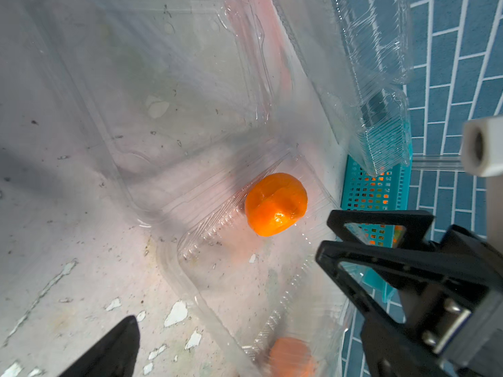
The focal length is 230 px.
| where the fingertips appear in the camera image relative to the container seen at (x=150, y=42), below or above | below |
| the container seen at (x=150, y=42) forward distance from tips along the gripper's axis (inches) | 4 |
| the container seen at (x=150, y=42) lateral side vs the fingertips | left |
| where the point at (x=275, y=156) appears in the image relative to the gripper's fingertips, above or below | above |
